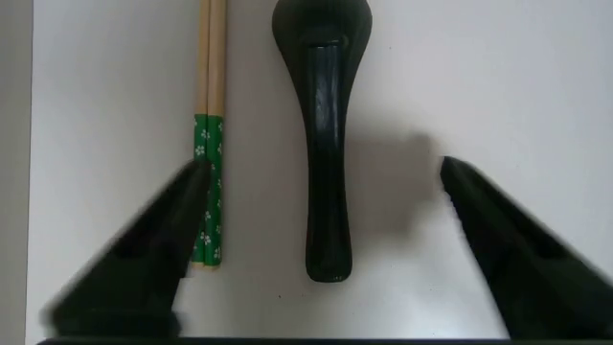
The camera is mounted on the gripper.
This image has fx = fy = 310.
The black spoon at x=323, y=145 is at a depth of 14.4 cm.
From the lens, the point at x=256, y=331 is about 16.3 cm away.
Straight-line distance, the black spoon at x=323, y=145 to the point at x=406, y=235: 6.3 cm.
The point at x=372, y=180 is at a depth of 15.9 cm.
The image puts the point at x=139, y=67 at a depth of 16.3 cm.
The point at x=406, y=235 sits 15.9 cm from the camera.
